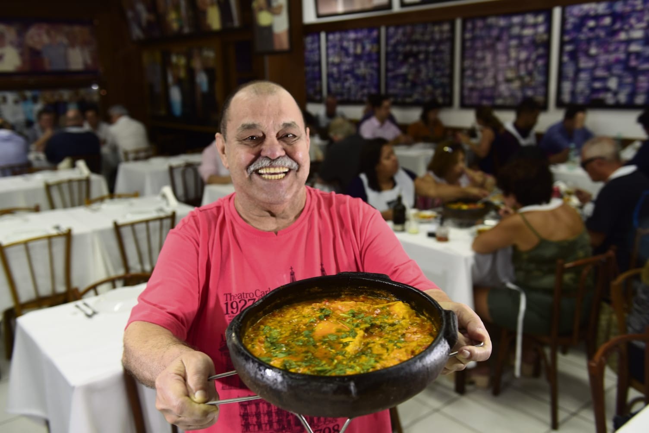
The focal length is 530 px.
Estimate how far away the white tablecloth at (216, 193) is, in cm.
523.8
